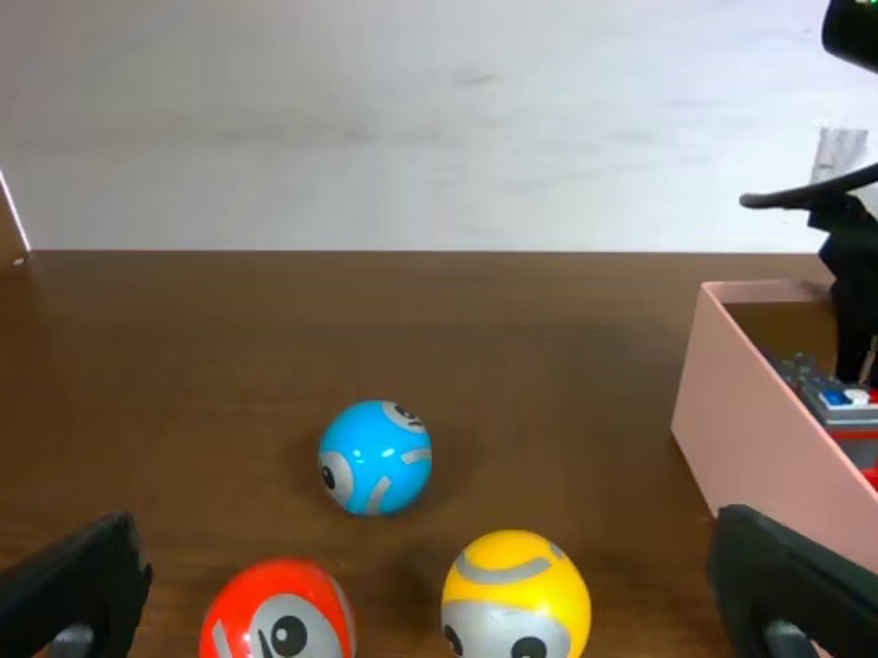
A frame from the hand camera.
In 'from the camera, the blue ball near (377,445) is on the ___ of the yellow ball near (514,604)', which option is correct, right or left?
Left.
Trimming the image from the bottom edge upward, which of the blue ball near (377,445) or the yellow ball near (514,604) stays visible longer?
The blue ball.
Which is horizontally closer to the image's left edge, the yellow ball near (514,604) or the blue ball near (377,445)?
The blue ball.
